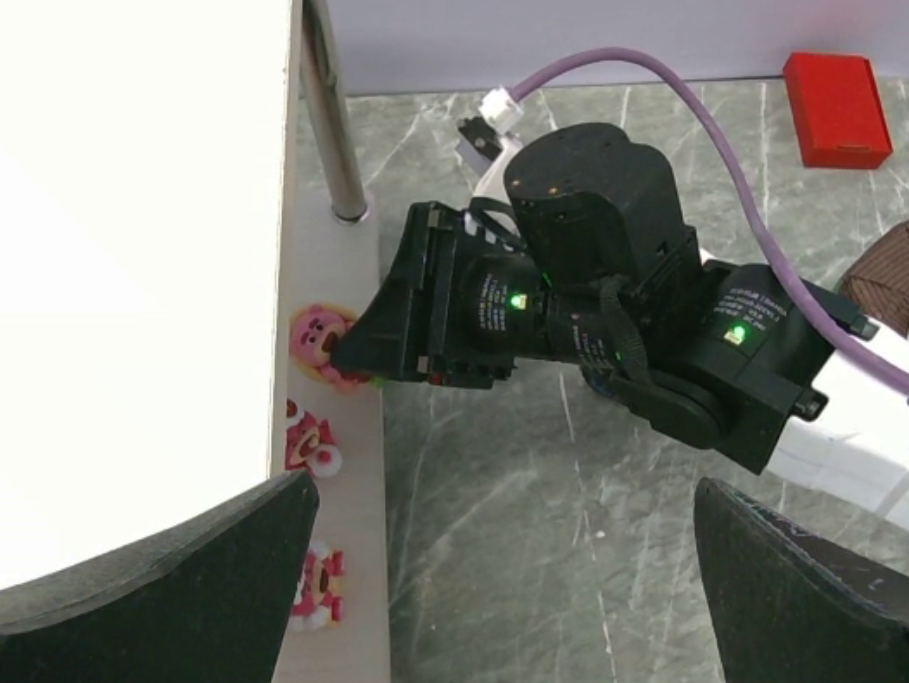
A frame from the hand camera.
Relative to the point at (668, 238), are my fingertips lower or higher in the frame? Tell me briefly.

In the frame, the fingertips appear lower than the point at (668, 238).

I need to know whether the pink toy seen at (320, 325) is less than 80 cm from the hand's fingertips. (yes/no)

Yes

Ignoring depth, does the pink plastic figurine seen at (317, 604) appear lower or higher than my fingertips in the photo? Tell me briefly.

In the photo, the pink plastic figurine seen at (317, 604) appears lower than the fingertips.

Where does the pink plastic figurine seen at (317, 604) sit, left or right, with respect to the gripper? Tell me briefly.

Should be left.

